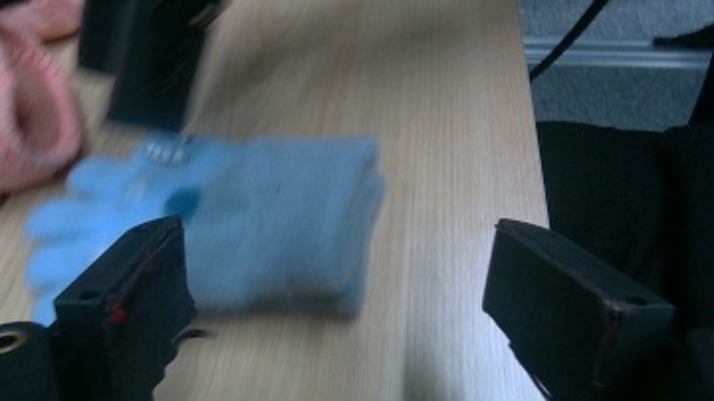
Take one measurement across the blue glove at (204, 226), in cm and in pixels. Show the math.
True span ≈ 13.5 cm
Edge pixels: (25, 230), (376, 224)
Span in the image = √((376 - 25)² + (230 - 224)²) = 351 px
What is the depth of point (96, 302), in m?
0.065
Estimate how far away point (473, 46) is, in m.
0.210
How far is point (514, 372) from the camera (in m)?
0.130
